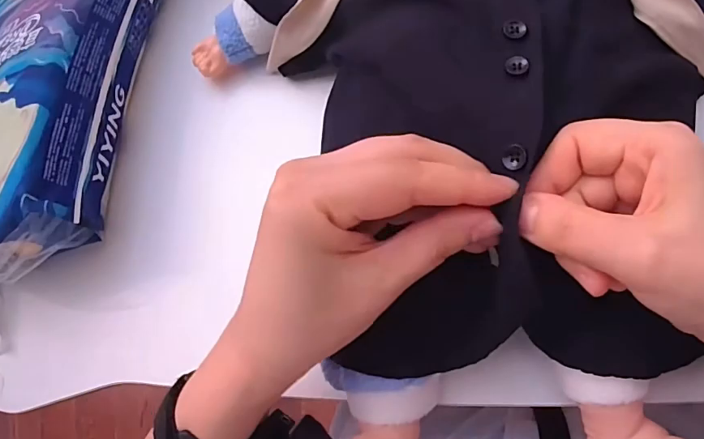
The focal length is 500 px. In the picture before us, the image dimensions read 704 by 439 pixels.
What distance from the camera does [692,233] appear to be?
0.137 metres

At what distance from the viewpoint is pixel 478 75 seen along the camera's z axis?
204 millimetres

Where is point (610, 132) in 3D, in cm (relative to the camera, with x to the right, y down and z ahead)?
(9.3, -3.6, 16.4)

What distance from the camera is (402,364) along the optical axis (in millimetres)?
229

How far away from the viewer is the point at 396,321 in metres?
0.226

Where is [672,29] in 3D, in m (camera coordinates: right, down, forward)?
(0.190, -0.131, 0.249)

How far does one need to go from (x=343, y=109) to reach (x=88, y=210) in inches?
8.35

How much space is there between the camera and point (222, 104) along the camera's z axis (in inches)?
15.02

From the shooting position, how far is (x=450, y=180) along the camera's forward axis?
176mm

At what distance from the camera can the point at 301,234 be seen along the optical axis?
0.172m

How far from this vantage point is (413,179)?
0.565ft

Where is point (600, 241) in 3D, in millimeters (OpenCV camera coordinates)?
(82, 6, 150)

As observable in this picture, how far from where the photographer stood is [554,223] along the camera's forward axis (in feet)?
0.538
